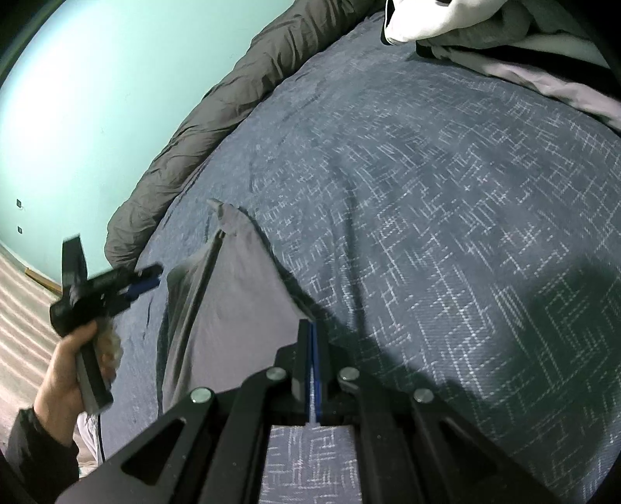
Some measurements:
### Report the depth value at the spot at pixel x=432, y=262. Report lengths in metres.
0.113 metres

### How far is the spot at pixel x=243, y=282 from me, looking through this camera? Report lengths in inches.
8.4 inches

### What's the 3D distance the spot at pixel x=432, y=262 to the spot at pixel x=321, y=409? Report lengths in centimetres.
8.9 centimetres

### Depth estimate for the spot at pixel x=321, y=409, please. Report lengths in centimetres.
6.5 centimetres

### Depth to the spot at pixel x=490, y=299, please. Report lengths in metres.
0.082 metres

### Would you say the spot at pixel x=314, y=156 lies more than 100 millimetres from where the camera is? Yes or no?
Yes

